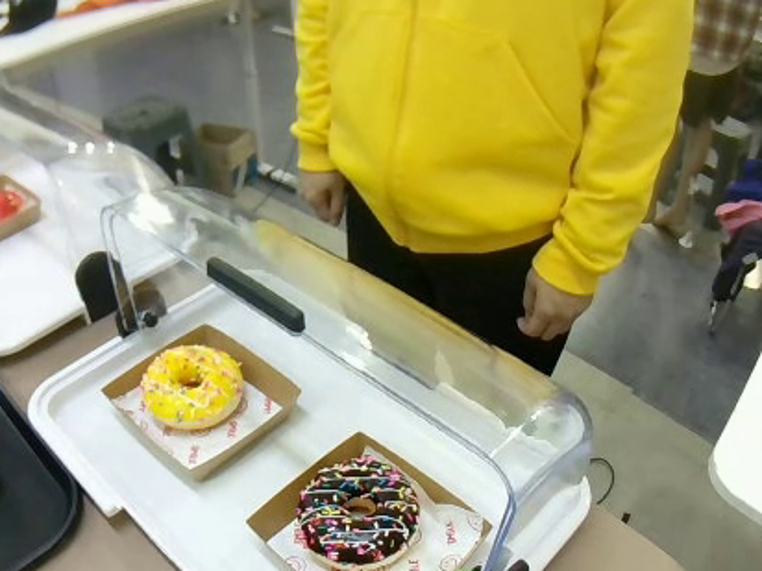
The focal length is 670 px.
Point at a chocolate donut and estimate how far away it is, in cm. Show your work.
Location: (361, 509)
Opposite edges: (302, 532), (415, 497)
Span in the image = √((415 - 302)² + (532 - 497)²) = 118 px
Real span ≈ 9.0 cm
Depth = focal length × real span / span in the image = 670 × 9.0 / 118 = 51.1 cm
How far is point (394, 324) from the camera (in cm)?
43.0
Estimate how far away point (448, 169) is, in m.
0.70
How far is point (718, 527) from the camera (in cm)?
133.5
